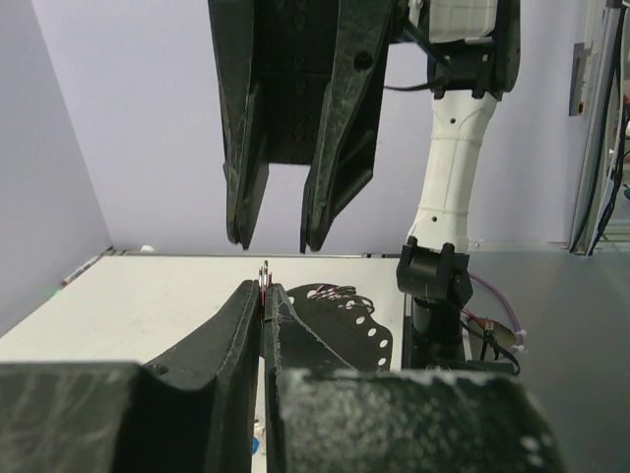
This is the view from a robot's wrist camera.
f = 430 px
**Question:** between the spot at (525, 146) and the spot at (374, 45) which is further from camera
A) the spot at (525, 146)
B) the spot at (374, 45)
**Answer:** A)

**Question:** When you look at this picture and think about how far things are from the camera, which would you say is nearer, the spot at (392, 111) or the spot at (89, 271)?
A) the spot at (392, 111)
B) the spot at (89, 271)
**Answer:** A)

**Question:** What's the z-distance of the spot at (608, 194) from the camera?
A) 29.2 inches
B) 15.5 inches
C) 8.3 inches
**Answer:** A)

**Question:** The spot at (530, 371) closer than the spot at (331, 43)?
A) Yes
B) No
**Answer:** B)

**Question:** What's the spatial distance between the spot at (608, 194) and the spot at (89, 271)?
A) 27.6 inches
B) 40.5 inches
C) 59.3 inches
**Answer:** B)

